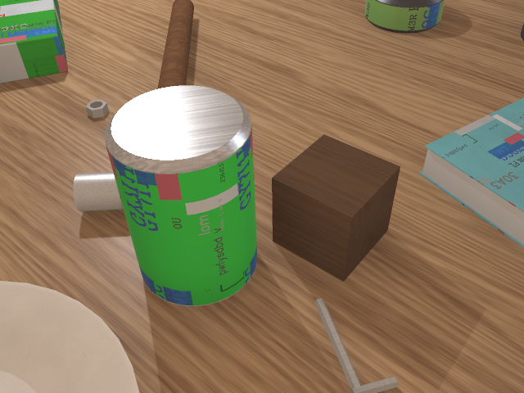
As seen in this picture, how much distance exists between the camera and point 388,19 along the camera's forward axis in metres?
0.566

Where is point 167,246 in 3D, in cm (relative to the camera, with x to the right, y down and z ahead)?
(-4.9, 2.6, 27.4)

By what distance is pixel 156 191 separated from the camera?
0.248m

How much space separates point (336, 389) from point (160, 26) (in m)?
0.468

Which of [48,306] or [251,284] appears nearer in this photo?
[48,306]

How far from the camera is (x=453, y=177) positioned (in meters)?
0.371

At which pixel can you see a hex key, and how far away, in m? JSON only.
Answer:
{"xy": [345, 358], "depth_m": 0.279}

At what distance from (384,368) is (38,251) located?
230mm

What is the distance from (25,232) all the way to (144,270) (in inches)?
4.36

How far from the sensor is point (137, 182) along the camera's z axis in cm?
24.8

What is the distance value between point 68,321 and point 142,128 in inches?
4.51

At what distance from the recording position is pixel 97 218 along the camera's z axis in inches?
14.56

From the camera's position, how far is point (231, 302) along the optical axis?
314 millimetres

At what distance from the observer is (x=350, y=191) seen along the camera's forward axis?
0.991ft

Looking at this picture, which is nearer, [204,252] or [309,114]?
[204,252]

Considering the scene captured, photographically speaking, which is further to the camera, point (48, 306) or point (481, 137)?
point (481, 137)

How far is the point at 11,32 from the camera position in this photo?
509 millimetres

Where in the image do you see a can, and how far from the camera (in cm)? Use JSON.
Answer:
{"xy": [187, 191], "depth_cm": 24.7}

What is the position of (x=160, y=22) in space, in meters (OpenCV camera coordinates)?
(-0.118, -0.202, 0.608)
